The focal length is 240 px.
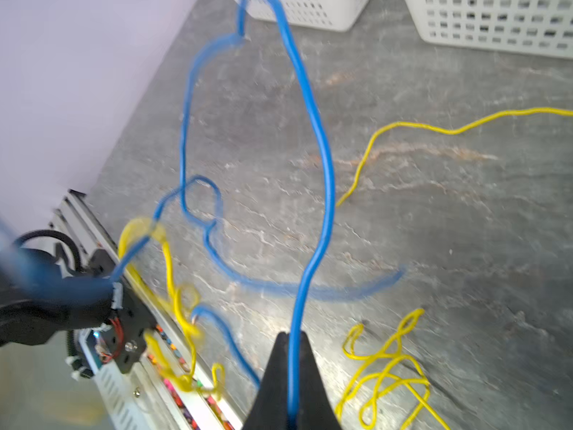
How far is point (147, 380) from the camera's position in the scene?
1.007 ft

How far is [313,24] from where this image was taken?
1.019 feet

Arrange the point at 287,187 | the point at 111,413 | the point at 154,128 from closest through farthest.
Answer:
the point at 287,187, the point at 111,413, the point at 154,128

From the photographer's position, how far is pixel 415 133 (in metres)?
0.230

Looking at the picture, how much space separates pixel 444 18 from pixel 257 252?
270 millimetres

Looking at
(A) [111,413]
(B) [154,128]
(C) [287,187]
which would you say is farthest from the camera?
(B) [154,128]

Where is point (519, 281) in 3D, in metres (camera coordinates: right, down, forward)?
(0.167, 0.044, 0.172)

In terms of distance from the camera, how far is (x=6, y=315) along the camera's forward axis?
0.239 m

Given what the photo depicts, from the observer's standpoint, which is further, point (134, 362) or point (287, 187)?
point (134, 362)

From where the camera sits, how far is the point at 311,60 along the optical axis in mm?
315

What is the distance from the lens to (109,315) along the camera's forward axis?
0.342 metres

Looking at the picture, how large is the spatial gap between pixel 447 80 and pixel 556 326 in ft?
0.670

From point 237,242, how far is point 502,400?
257 mm

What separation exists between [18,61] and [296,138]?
500 mm

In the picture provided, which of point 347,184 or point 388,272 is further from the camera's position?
point 347,184

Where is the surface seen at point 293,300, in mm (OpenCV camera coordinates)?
(7, 80, 246)

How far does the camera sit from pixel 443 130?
21.8 centimetres

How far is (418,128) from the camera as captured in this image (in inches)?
9.07

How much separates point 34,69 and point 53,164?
162 millimetres

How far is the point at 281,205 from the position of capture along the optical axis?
280mm

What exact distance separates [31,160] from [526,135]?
2.431 ft

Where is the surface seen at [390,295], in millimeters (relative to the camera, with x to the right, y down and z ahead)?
(89, 64, 208)

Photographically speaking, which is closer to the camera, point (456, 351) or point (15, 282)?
point (456, 351)
